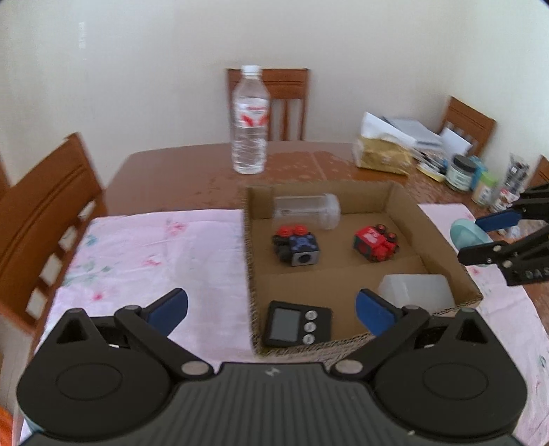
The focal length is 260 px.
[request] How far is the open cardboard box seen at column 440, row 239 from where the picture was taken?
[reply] Somewhere near 0.289 metres.
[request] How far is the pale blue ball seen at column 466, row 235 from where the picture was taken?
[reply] Somewhere near 0.192 metres.
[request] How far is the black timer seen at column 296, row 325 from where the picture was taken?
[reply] Somewhere near 0.250 metres.
